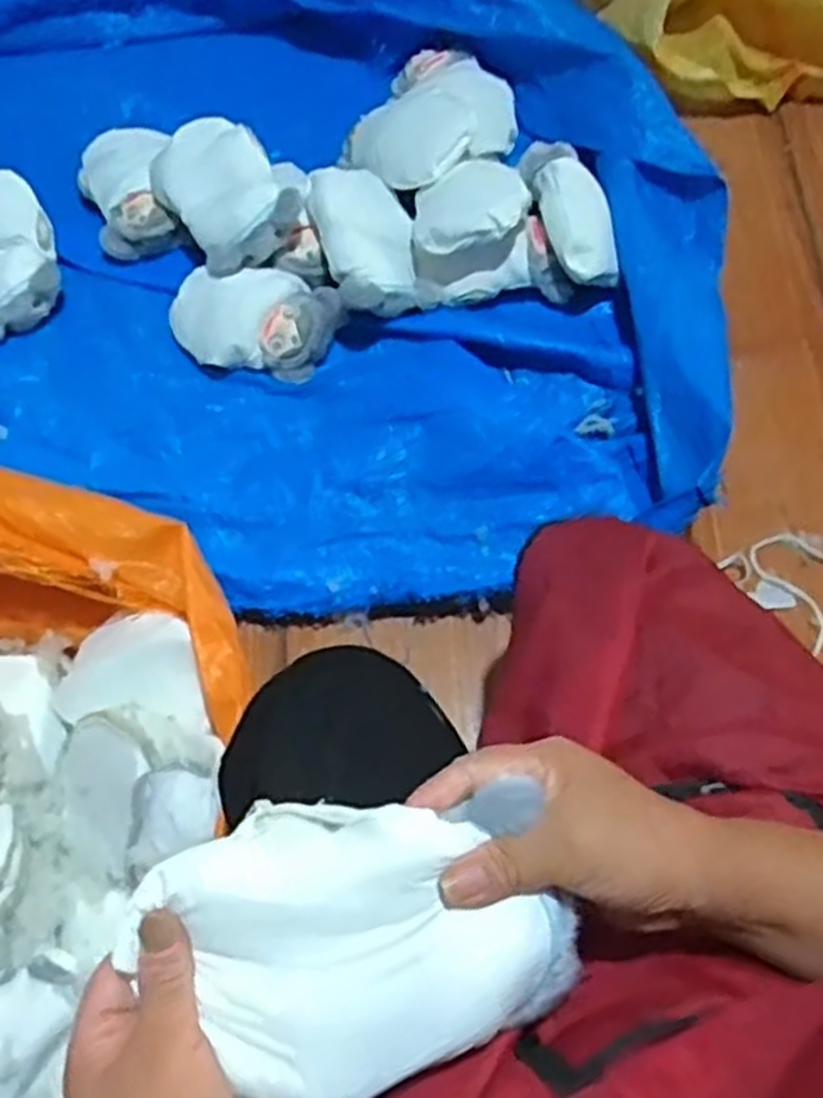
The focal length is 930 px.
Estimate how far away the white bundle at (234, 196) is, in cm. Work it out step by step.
Edge pixels: (178, 128), (271, 257)
Real size ≈ 17.4 cm
Size in pixels = √((271 − 178)² + (257 − 128)²) = 159 px
Depth = focal length × real size / size in pixels = 930 × 17.4 / 159 = 101.8 cm
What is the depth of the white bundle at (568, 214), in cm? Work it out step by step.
Edge pixels: (544, 142), (603, 287)
Real size ≈ 16.5 cm
Size in pixels = √((603 − 544)² + (287 − 142)²) = 157 px
Depth = focal length × real size / size in pixels = 930 × 16.5 / 157 = 97.7 cm
